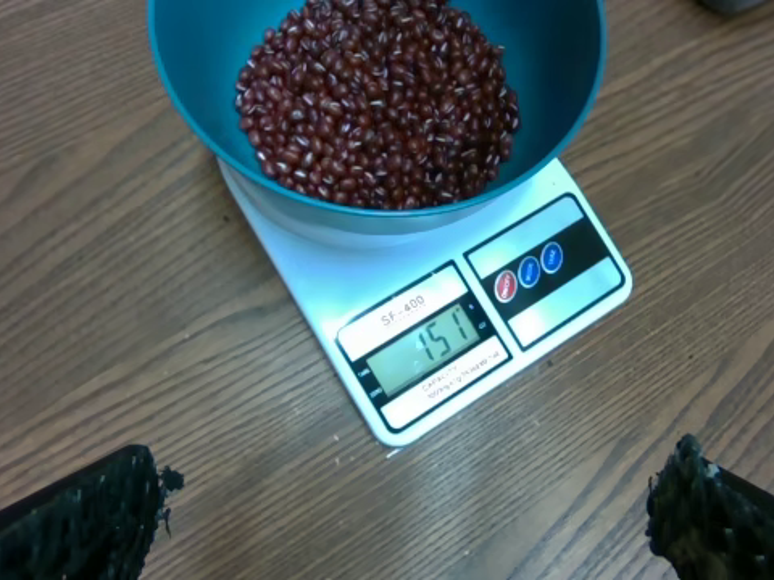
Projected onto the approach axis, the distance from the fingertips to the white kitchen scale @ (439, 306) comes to 15 cm.
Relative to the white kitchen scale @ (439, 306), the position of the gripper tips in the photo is lower.
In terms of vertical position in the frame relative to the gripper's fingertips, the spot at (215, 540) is further down.
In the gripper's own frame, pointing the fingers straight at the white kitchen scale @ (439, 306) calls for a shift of 1 cm to the right and 4 cm down.
